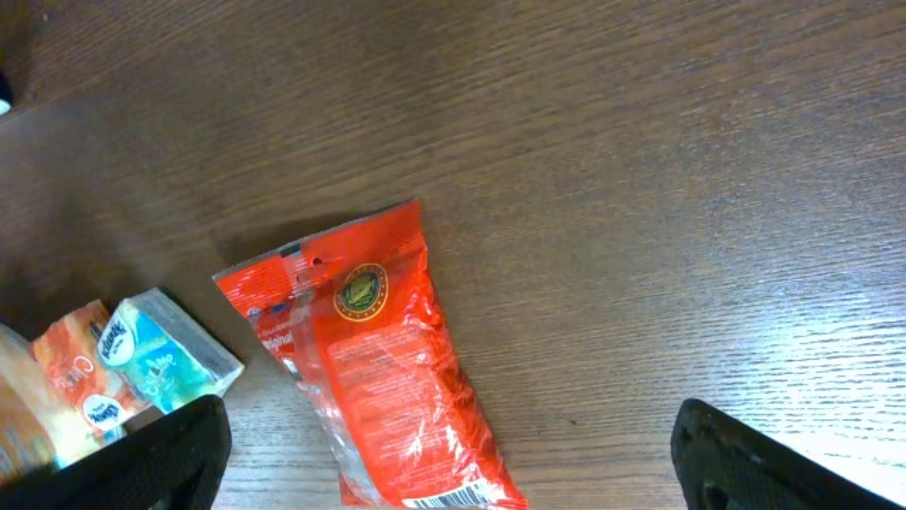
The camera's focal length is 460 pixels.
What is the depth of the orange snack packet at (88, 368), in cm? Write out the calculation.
Physical span ~ 7.6 cm
Opposite edges: (63, 318), (116, 425)
Span in the image = sqrt((116 - 63)**2 + (425 - 318)**2) = 119 px
Depth = focal length * physical span / span in the image = 460 * 7.6 / 119 = 29.4 cm
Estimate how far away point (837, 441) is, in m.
0.197
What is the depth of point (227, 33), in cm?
22.5
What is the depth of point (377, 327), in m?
0.206
